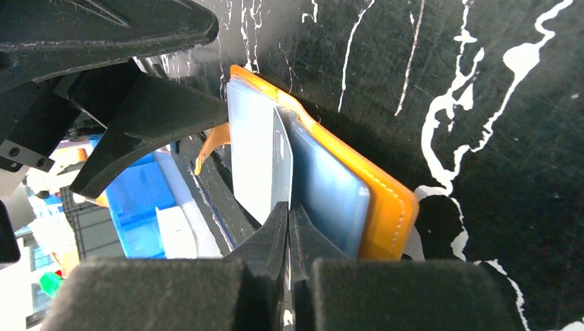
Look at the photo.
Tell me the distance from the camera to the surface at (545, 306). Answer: 3.2 inches
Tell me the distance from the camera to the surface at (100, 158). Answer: 8.0 inches
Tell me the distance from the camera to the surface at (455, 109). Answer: 3.4 inches
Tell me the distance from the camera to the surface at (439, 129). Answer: 3.7 inches
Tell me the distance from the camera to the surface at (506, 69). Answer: 2.9 inches
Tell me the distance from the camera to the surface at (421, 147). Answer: 3.9 inches
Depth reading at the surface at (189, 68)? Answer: 11.3 inches
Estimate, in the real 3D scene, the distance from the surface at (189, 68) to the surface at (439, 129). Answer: 10.1 inches
